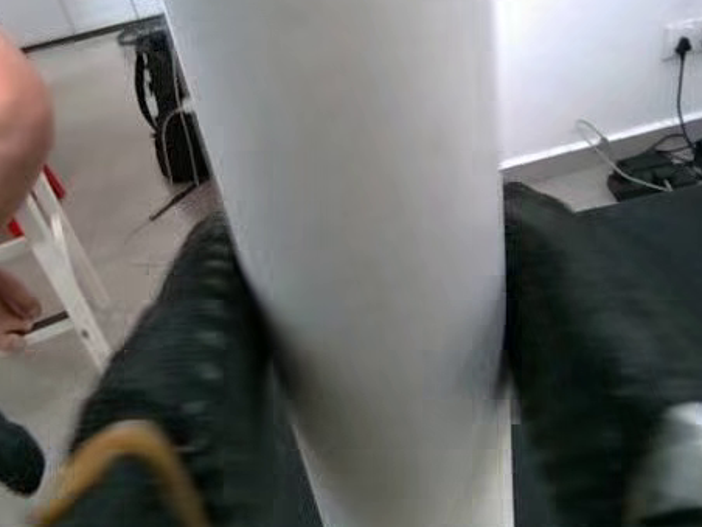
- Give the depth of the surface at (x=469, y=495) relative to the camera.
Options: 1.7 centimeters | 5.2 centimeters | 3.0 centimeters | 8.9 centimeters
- 8.9 centimeters
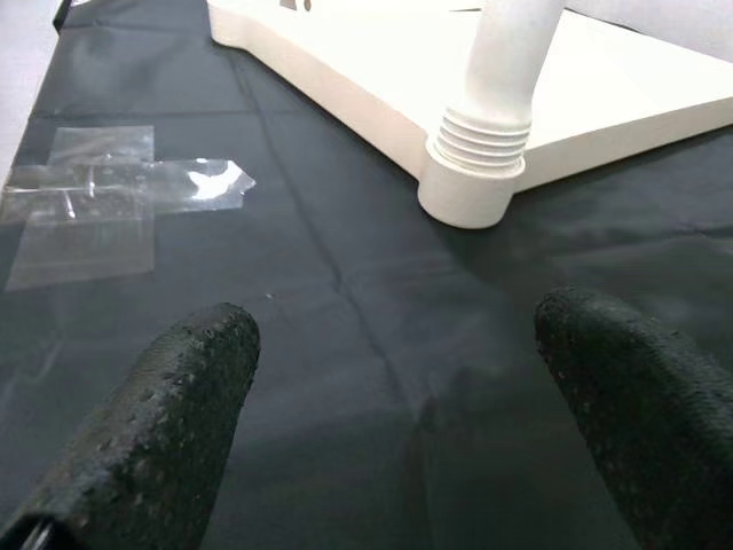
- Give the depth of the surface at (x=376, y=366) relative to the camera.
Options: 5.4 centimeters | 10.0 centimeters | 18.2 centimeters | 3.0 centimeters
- 18.2 centimeters
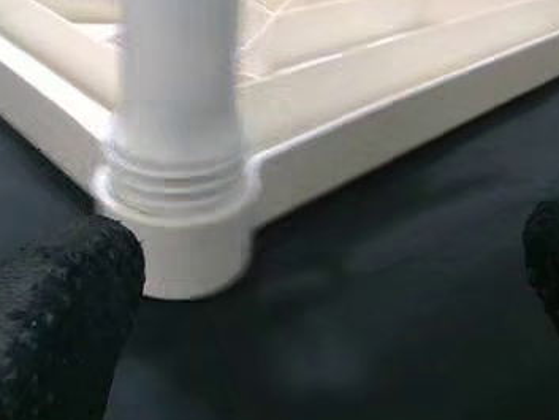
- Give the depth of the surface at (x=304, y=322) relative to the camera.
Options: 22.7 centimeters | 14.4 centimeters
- 22.7 centimeters
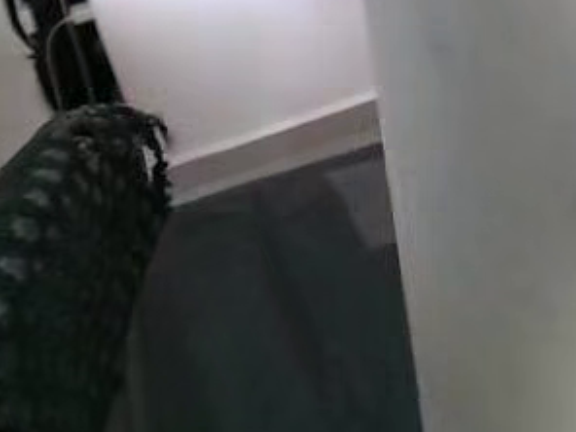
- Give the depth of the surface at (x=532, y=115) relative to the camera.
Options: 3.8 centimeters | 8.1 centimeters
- 8.1 centimeters
